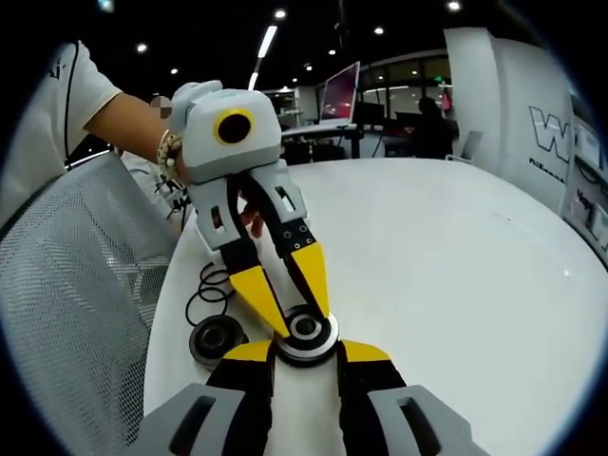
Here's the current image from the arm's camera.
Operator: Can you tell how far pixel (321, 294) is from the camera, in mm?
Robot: about 123 mm
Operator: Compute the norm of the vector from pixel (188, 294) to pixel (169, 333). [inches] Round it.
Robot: about 2 in
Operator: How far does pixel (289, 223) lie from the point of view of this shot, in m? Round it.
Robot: about 0.14 m
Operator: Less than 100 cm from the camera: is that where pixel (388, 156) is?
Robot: no
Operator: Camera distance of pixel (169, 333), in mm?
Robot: about 129 mm
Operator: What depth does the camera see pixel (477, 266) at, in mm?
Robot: about 167 mm
